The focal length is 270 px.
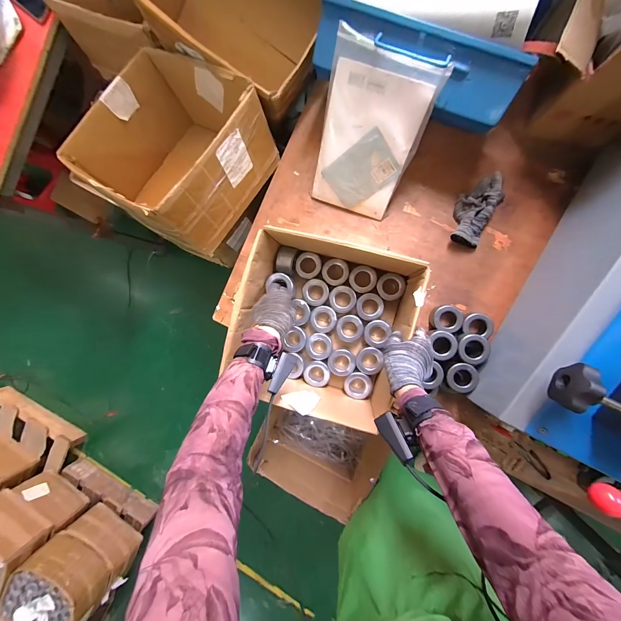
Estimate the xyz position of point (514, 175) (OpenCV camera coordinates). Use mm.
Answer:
(446, -296, 582)

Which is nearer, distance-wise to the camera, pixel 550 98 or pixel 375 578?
pixel 375 578

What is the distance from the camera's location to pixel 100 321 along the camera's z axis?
1614 mm

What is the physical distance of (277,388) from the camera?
438 millimetres

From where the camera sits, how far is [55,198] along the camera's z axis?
1.190 meters

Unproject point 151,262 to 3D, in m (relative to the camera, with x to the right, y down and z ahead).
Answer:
(-0.877, -0.264, 1.466)

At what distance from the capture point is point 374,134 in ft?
1.683

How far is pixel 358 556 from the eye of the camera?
0.469m

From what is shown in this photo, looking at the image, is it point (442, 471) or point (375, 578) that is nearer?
point (442, 471)

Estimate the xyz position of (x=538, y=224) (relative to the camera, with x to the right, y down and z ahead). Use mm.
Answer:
(492, -186, 575)

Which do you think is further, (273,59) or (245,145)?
(273,59)

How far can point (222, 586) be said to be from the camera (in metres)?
0.216

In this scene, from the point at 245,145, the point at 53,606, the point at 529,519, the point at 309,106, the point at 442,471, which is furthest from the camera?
the point at 53,606

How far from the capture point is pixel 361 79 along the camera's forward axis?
1.529 ft

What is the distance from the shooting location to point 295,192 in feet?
2.127

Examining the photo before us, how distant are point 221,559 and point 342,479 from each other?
631 mm

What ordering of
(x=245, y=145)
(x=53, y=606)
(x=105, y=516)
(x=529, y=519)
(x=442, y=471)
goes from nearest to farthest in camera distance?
(x=529, y=519)
(x=442, y=471)
(x=245, y=145)
(x=53, y=606)
(x=105, y=516)

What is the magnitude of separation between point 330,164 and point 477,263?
0.393 meters

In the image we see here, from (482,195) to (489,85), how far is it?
20.2cm

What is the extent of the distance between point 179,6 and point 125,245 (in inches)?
45.61

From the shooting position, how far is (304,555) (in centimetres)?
57.4

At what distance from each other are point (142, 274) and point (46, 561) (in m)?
1.326

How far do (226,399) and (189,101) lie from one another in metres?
0.758
